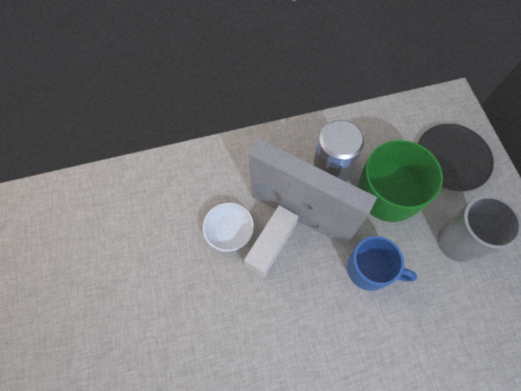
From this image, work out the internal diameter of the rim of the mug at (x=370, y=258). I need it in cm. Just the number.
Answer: 6.5
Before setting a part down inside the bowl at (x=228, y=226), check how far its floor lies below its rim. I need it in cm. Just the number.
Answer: 2.0
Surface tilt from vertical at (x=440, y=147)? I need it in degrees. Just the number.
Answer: 90
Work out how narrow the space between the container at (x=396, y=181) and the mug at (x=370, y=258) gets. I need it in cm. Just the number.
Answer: 4.5
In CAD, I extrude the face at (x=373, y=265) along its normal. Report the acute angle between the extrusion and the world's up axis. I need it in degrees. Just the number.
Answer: 0
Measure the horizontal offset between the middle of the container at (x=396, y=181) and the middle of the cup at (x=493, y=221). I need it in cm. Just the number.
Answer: 13.3
